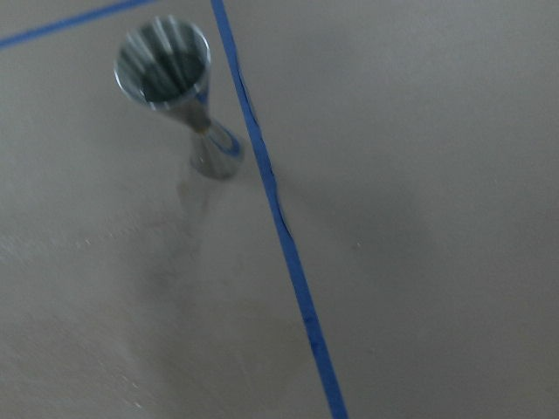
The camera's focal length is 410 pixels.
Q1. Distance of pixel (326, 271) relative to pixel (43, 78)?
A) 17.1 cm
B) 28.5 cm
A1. B

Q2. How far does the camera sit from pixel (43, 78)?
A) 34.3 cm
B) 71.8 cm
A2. A

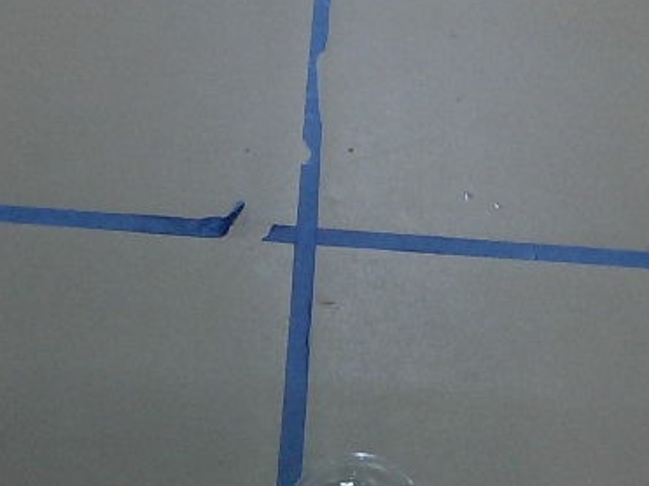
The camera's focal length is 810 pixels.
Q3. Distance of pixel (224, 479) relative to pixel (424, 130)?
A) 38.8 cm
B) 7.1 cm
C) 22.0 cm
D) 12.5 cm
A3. C

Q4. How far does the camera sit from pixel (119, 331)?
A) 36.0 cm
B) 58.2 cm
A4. A

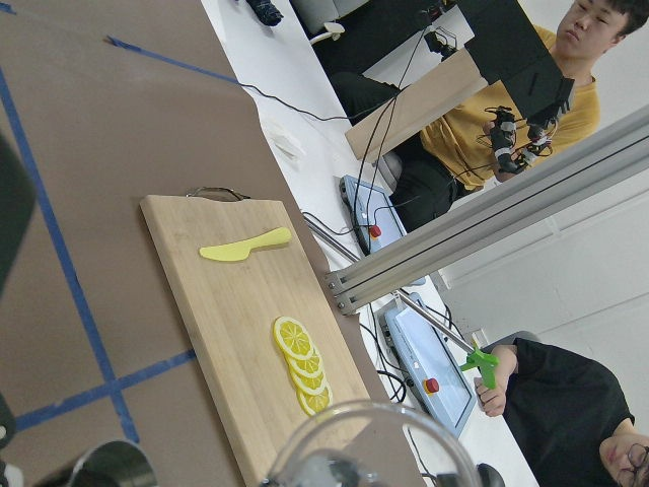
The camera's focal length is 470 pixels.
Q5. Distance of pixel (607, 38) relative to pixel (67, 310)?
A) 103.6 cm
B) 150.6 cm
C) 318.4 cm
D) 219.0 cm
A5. B

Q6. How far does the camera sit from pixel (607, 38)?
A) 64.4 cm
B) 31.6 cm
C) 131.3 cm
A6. C

